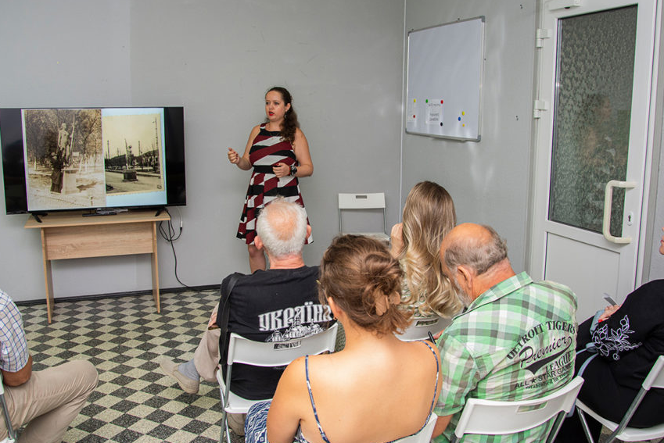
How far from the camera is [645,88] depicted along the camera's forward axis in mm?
3242

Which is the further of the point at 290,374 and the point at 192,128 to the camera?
the point at 192,128

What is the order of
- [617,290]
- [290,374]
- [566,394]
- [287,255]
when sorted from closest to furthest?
1. [290,374]
2. [566,394]
3. [287,255]
4. [617,290]

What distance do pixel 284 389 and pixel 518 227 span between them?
123 inches

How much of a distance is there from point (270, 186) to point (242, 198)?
62 cm

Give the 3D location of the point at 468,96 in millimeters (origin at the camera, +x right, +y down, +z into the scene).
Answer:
(1054, -969, 4807)

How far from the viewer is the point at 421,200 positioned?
2826 mm

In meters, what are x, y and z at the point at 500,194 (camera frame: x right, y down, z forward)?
(1.23, -0.19, 4.54)

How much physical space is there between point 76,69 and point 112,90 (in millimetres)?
300

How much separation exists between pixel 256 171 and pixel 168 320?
1.33 metres

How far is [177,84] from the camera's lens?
17.0ft

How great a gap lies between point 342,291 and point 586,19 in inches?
112

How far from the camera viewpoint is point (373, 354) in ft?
5.33

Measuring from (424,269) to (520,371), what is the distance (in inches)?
34.8

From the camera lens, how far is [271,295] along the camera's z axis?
2426mm

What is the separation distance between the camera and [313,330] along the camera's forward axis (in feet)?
8.27

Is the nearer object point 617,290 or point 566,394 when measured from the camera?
point 566,394

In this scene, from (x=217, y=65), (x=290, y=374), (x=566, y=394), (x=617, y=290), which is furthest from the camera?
(x=217, y=65)

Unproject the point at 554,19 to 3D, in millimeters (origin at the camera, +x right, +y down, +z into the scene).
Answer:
(1413, -1284, 3932)

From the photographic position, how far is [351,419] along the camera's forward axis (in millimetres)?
1596

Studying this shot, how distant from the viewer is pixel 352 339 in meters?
1.66

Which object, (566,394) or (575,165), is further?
(575,165)

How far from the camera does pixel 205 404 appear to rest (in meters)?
3.44
